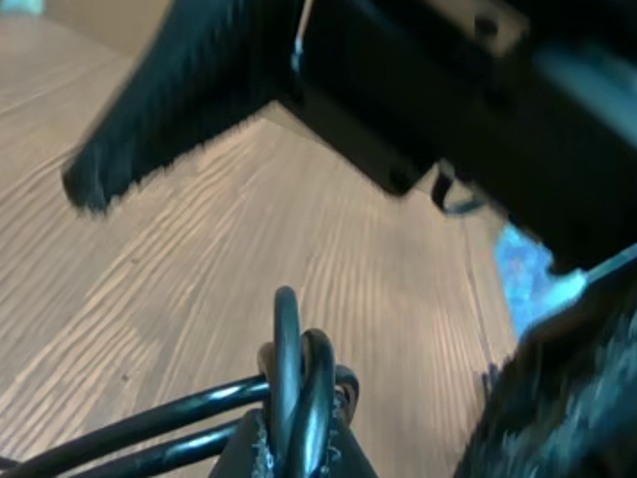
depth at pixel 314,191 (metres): 0.773
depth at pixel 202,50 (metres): 0.124
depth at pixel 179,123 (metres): 0.141
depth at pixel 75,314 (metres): 0.434
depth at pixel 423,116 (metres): 0.150
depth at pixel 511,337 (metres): 0.676
